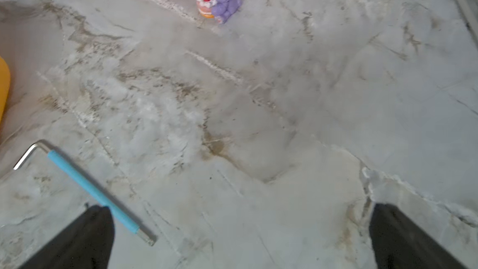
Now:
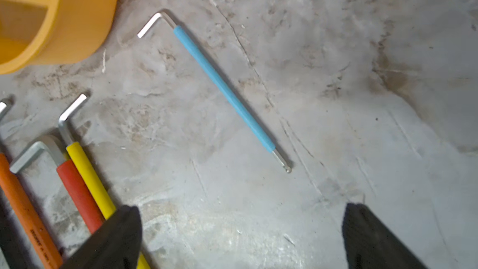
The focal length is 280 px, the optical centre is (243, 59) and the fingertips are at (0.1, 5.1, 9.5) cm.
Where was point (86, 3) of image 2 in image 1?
out of view
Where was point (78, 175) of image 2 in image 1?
out of view
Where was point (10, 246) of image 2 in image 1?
out of view
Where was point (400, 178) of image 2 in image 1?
[233, 217]
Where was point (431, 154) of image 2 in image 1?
[248, 191]
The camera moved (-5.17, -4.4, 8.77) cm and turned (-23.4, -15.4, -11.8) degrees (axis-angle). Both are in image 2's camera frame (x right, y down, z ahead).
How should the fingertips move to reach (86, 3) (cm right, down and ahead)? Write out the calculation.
Match in image 1: out of view, so can't triangulate
Depth by eye ≈ 18.6 cm
Right of the camera ≈ -10.5 cm
Down from the camera ≈ -3.5 cm
Offset = (right, down, depth) − fingertips = (-10.5, -3.5, 18.6) − (0.1, 5.1, 9.5) = (-10.6, -8.6, 9.1) cm
Would closing now pinch that exact spot? no
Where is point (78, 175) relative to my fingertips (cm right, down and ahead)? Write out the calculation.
Match in image 1: out of view, so can't triangulate
Depth by eye ≈ 21.9 cm
Right of the camera ≈ -12.9 cm
Down from the camera ≈ 8.5 cm
Offset = (right, down, depth) − fingertips = (-12.9, 8.5, 21.9) − (0.1, 5.1, 9.5) = (-13.0, 3.4, 12.4) cm
Would closing now pinch that exact spot? no
